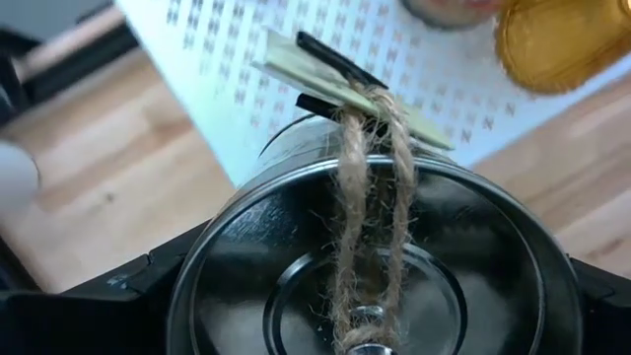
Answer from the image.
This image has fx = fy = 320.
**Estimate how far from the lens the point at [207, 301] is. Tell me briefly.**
The point at [207, 301] has a depth from the camera of 0.081 m.

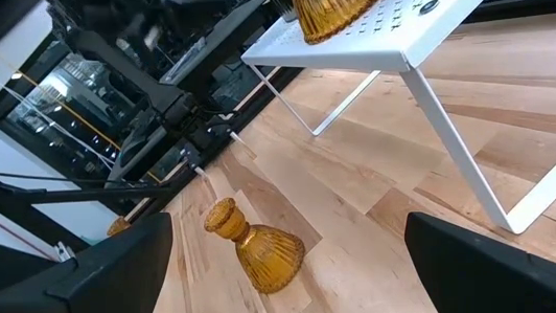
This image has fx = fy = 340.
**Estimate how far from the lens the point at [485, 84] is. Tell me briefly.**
The point at [485, 84] has a depth from the camera of 0.345 m.

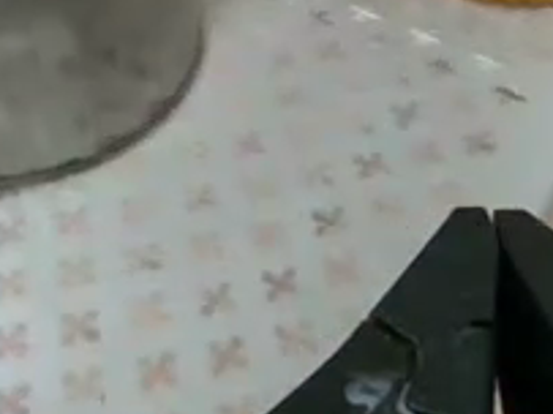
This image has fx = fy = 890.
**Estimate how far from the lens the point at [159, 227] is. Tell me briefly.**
The point at [159, 227] has a depth from the camera of 0.172 m.

